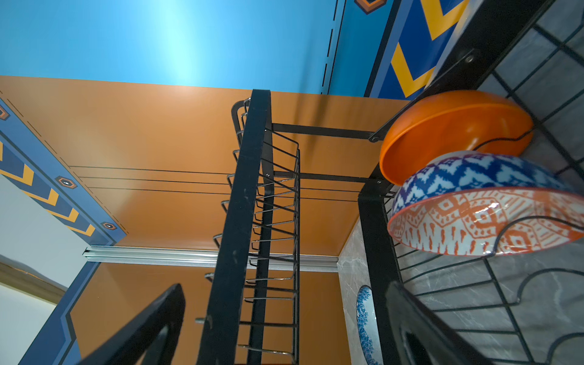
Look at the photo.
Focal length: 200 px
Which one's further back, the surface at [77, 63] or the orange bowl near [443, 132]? surface at [77, 63]
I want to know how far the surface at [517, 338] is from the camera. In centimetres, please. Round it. 18
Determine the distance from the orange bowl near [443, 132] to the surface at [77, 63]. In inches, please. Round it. 21
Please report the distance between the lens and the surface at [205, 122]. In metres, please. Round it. 0.41
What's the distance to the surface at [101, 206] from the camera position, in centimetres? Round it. 61
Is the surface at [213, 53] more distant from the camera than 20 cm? Yep
